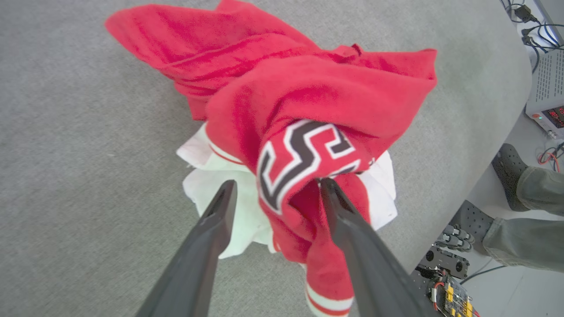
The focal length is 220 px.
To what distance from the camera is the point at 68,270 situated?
0.479 ft

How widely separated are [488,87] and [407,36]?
0.178 m

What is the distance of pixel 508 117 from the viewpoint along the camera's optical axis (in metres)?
0.344

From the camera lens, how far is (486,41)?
1.131 feet

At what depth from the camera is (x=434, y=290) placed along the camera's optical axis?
1.570 ft

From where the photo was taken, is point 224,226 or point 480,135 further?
point 480,135

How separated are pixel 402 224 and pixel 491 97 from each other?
272 millimetres

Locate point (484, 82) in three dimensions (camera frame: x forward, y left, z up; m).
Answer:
(0.328, -0.321, 0.109)

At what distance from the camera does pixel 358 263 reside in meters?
0.067

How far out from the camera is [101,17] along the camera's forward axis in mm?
183

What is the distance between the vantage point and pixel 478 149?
0.313 m

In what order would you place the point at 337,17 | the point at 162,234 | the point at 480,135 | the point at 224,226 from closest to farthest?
the point at 224,226 → the point at 162,234 → the point at 337,17 → the point at 480,135

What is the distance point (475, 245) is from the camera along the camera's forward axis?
0.675 m

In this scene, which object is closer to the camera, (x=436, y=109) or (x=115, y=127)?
(x=115, y=127)

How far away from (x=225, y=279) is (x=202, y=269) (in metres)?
0.137

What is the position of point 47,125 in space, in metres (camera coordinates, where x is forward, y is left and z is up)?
(0.157, 0.179, 0.019)

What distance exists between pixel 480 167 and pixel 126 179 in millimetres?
446

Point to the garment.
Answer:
(308,88)
